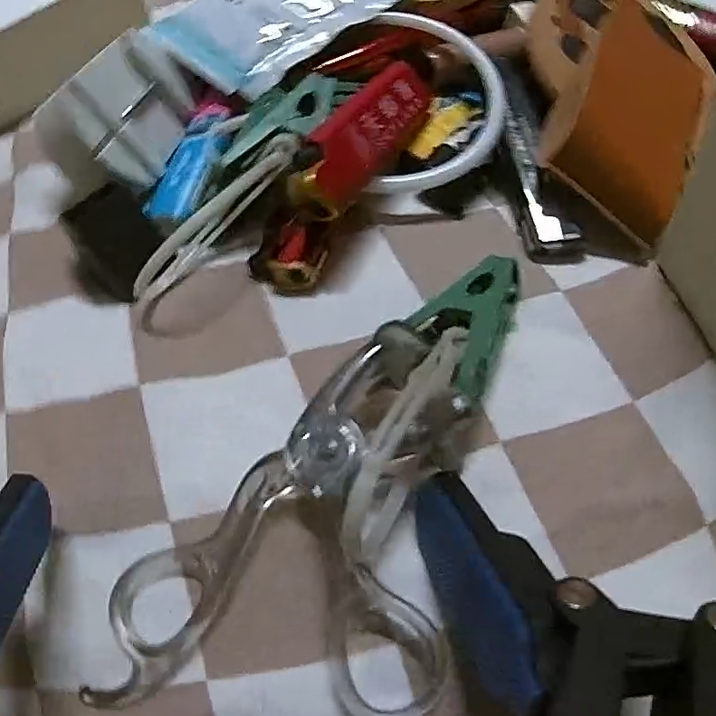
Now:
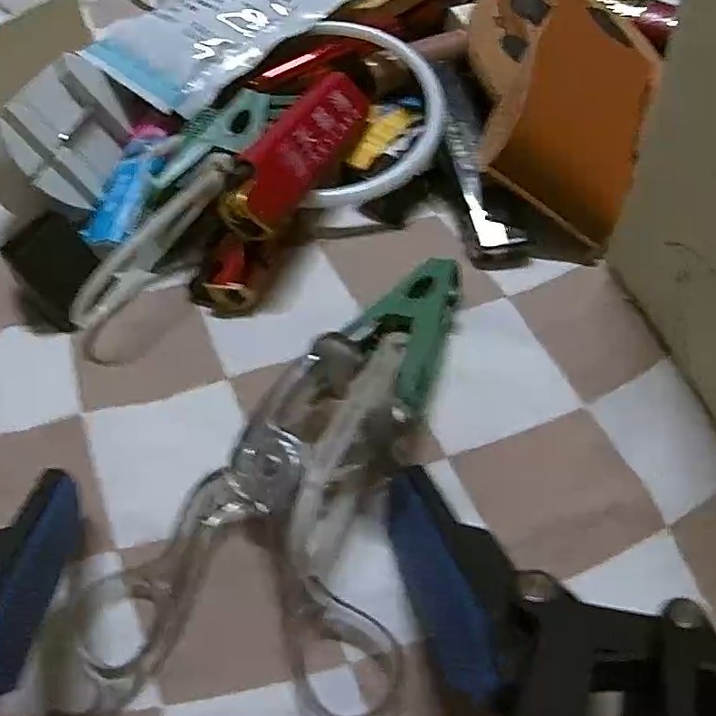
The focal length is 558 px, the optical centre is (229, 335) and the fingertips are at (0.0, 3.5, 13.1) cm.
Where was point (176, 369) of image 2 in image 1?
[235, 345]
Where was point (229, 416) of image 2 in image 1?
[289, 393]
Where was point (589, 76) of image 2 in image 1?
[645, 80]
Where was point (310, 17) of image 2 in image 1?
[375, 7]
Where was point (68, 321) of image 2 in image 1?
[129, 292]
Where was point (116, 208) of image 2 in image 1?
[179, 183]
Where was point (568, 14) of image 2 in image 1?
[625, 18]
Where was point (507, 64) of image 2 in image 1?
[565, 64]
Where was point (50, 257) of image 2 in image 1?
[111, 227]
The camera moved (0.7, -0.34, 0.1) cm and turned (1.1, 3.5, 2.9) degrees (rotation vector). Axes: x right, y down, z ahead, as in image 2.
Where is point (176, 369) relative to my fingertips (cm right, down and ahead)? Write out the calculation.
In image 1: (235, 345)
Lens distortion: small
With the camera's turn undone = (235, 345) rotated by (-1.1, -3.5, -2.9) degrees = (202, 356)
Shift in x = 202 - 176 = 26 px
Pixels from centre = 202 - 229 = -27 px
Depth = (focal length × move right - pixels from centre × move ahead) / shift = (558 × 0.7 - (-27) × 0.1) / 26 = (390.6 - (-2.7)) / 26 = 393.3 / 26 = 15.1 cm
Right of the camera = (x - centre x) × depth / focal length = (176 - 229) × 15.1 / 558 = -1.4 cm
Down from the camera = (y - centre y) × depth / focal length = (369 - 335) × 15.1 / 558 = 0.9 cm
From the fingertips = (right, down, depth) - fingertips = (-1.4, 0.9, 15.1) - (0.0, 3.5, 13.1) = (-1.4, -2.6, 2.0) cm
Between the fingers? no
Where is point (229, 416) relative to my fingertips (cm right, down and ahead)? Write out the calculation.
In image 1: (289, 393)
Lens distortion: small
With the camera's turn undone = (289, 393) rotated by (-1.1, -3.5, -2.9) degrees = (258, 401)
Shift in x = 258 - 229 = 29 px
Pixels from centre = 258 - 229 = 29 px
Depth = (focal length × move right - pixels from centre × move ahead) / shift = (558 × 0.7 - 29 × 0.1) / 29 = (390.6 - 2.9) / 29 = 387.7 / 29 = 13.4 cm
Right of the camera = (x - centre x) × depth / focal length = (229 - 229) × 13.4 / 558 = 0.0 cm
Down from the camera = (y - centre y) × depth / focal length = (416 - 335) × 13.4 / 558 = 1.9 cm
From the fingertips = (right, down, depth) - fingertips = (0.0, 1.9, 13.4) - (0.0, 3.5, 13.1) = (0.0, -1.6, 0.3) cm
Between the fingers? maybe
